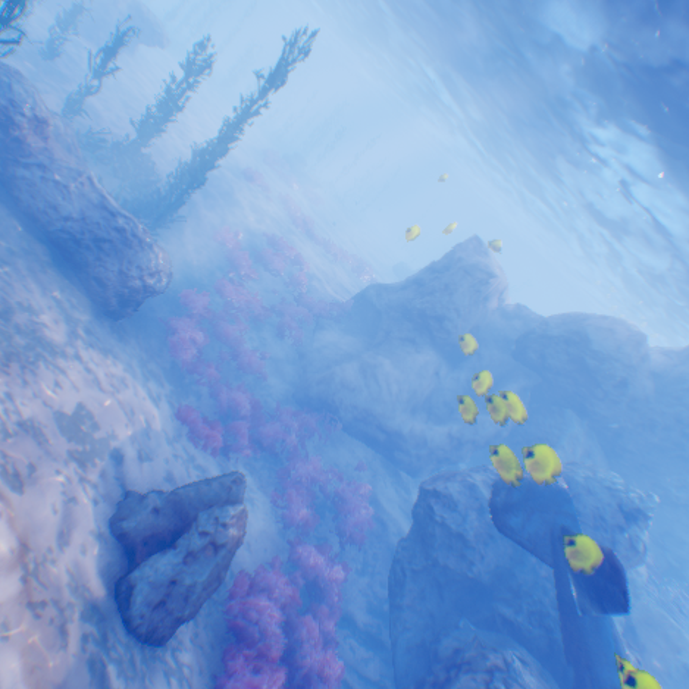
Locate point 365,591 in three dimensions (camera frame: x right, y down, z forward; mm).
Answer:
(579, 6632, 13626)

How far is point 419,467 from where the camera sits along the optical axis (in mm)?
17709

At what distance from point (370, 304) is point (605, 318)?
9237 millimetres

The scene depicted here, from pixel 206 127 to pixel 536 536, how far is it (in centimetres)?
2908

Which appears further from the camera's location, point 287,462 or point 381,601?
point 287,462

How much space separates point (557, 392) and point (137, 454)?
14571mm

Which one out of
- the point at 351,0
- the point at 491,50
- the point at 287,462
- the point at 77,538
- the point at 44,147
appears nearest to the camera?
the point at 77,538

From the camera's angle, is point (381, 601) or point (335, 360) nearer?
point (381, 601)

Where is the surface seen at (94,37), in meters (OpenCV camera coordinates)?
(-13.16, -16.23, 23.33)

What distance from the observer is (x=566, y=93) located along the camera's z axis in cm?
1633

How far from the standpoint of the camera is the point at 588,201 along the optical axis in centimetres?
2535

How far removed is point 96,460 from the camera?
27.5 feet

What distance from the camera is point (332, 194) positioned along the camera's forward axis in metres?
51.1

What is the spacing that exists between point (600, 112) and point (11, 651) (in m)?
19.5

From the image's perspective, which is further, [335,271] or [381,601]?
[335,271]

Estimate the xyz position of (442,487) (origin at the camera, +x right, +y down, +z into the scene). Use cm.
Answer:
(257, 362, 1263)

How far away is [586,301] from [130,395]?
67.0 meters

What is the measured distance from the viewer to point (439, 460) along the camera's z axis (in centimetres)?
1761

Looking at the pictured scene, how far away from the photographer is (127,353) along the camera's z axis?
11777mm

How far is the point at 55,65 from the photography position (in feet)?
58.2

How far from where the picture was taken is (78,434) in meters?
8.30

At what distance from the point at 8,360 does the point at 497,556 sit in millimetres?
11516

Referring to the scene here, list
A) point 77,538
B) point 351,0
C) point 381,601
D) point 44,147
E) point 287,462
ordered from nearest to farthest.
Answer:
point 77,538 → point 44,147 → point 381,601 → point 287,462 → point 351,0
